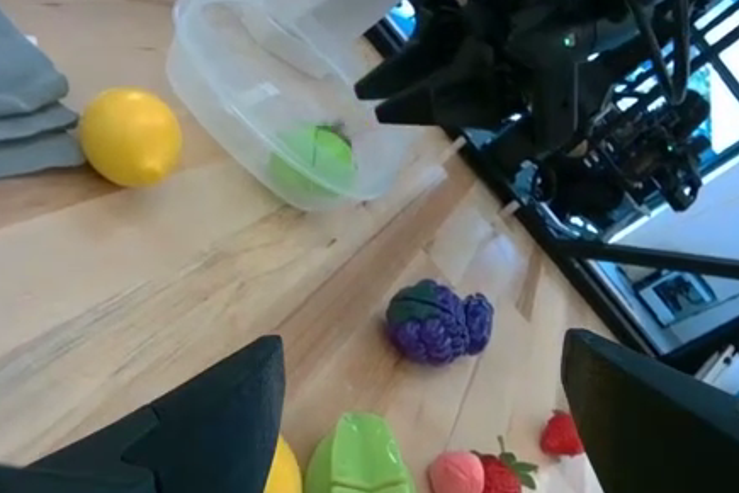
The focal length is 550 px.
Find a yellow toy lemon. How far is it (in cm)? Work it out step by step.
Position in the image: (129, 128)
Edge pixels: (93, 99), (168, 174)
Apparent size = √((168 - 93)² + (174 - 99)²) = 106 px
True size ≈ 4.5 cm
Depth = focal length · true size / apparent size = 550 · 4.5 / 106 = 23.3 cm
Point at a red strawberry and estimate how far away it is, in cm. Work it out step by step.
Position in the image: (559, 442)
Edge pixels: (562, 412), (562, 454)
Apparent size = 454 - 412 = 42 px
True size ≈ 3.2 cm
Depth = focal length · true size / apparent size = 550 · 3.2 / 42 = 41.9 cm
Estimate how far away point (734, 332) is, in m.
0.744
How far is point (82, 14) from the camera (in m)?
0.318
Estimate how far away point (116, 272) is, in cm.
23.5
